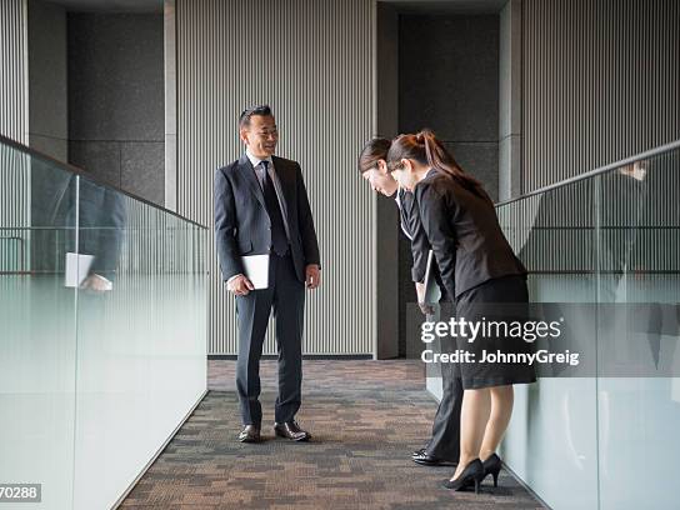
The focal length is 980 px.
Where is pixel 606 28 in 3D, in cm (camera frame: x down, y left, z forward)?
(-195, -230, 847)

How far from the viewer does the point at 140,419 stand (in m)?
3.40

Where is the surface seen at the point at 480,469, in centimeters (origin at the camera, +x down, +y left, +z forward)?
(70, -46, 319)

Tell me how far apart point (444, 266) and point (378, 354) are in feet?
17.6

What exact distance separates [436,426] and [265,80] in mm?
5362

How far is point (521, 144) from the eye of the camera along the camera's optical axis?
27.8 feet

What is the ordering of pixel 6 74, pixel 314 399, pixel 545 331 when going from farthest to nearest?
pixel 6 74
pixel 314 399
pixel 545 331

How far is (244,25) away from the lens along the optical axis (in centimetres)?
850

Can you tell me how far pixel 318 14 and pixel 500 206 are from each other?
4.90 metres

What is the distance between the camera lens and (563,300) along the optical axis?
2873mm

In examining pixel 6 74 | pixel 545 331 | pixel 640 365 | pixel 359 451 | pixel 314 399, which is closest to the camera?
pixel 640 365

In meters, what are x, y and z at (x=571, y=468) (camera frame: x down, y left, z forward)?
(0.60, -0.65, 2.76)

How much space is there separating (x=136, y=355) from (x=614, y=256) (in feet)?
5.40

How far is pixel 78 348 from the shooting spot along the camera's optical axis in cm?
245

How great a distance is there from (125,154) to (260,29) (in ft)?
5.56

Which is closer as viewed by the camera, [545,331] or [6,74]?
[545,331]

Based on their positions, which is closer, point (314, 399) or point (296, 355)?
point (296, 355)

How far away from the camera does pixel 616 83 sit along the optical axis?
8.47m

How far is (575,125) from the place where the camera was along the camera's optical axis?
847cm

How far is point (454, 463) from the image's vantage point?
368 centimetres

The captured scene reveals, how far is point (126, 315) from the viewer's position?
10.3 feet

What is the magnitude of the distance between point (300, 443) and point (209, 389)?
2099 mm

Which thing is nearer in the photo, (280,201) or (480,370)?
(480,370)
